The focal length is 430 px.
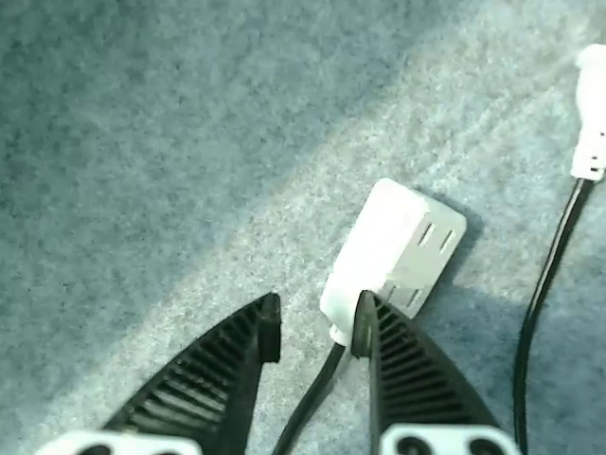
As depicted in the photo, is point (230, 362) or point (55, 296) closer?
point (230, 362)

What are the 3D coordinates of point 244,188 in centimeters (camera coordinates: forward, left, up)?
(16.1, 2.6, 1.5)

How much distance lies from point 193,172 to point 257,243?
3.6 centimetres

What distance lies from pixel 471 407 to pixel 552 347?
9.0 cm

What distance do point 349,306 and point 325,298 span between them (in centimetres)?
1.2

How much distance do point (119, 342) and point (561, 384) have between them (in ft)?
0.56

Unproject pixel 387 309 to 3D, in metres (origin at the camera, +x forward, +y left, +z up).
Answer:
(0.119, -0.021, -0.023)

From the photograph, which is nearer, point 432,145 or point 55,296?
point 432,145

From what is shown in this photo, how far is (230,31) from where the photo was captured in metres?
0.15

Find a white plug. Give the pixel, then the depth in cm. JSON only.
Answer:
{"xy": [592, 124], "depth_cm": 13.8}

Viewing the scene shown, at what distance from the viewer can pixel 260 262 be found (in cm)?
16.3

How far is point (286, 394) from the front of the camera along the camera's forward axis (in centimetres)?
16.7

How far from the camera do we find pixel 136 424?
0.08 metres

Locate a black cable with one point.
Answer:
(544, 285)

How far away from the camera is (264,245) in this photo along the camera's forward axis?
6.39 inches

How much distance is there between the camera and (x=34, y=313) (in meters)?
0.18

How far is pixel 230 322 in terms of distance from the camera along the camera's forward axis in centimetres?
11.0

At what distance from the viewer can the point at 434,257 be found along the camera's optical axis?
144mm

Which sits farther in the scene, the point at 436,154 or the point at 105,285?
the point at 105,285

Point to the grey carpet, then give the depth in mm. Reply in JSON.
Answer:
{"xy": [143, 142], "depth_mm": 164}
